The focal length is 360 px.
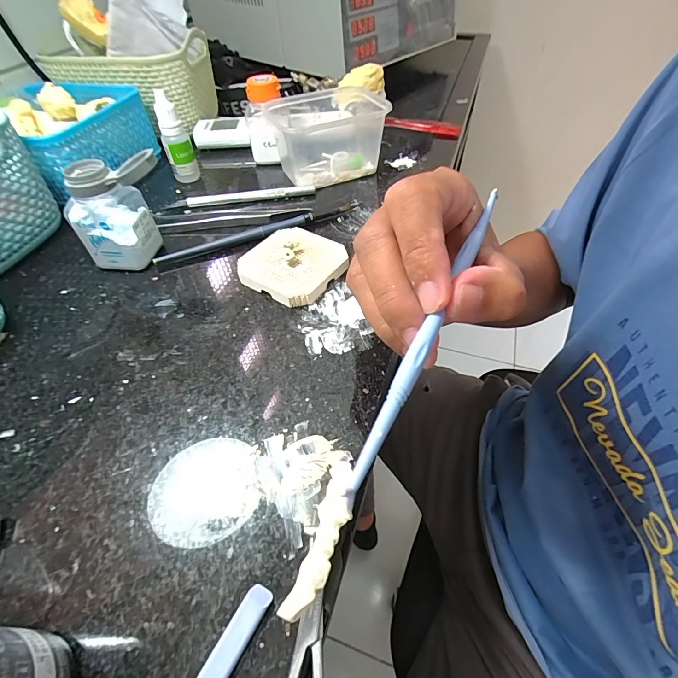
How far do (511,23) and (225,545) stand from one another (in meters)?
1.135

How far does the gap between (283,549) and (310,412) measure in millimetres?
65

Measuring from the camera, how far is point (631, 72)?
85.9 centimetres

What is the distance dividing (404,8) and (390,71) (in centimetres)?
8.7

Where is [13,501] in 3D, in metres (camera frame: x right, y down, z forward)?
(-0.151, 0.075, 0.169)

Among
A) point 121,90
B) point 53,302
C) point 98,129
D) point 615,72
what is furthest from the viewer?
point 615,72

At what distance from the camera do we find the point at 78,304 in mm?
253

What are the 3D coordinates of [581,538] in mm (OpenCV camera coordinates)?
(178, 147, 268)

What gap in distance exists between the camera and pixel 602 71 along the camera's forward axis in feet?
2.889

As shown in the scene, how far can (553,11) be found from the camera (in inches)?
32.61

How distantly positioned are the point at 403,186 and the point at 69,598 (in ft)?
0.673

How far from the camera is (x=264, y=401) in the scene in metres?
0.200

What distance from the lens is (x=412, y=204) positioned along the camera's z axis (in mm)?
132

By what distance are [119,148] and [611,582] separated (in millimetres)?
530

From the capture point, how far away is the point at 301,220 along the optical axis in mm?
301

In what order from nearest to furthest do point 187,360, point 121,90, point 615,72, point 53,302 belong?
point 187,360 < point 53,302 < point 121,90 < point 615,72

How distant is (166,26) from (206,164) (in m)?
0.134

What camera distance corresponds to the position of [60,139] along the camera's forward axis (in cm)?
28.8

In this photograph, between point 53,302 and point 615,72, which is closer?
point 53,302

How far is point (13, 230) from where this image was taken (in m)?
0.267

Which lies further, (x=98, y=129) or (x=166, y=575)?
(x=98, y=129)

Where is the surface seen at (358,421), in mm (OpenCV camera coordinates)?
(10, 43, 190)

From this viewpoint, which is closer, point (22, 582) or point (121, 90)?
point (22, 582)
